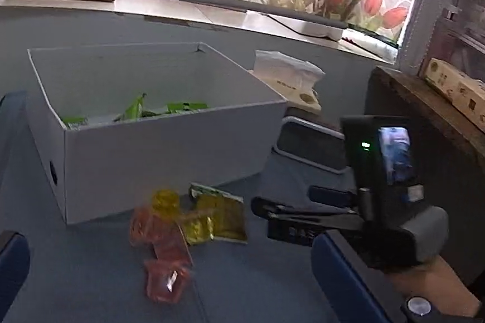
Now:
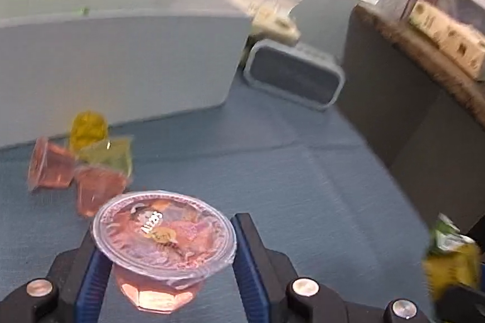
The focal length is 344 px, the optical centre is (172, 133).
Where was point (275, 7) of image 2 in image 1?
[300, 82]
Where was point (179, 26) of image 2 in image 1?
[222, 114]
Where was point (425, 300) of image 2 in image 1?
out of view
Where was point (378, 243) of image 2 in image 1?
hidden
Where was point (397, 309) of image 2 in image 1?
on the gripper
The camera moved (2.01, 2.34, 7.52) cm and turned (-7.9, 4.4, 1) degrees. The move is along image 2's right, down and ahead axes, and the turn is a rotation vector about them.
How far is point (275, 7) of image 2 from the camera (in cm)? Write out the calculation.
In image 1: (300, 82)
Lens distortion: too large to triangulate
Estimated depth ≈ 48.7 cm
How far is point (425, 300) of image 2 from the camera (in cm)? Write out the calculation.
In image 1: out of view, so can't triangulate
Estimated depth ≈ 23.8 cm
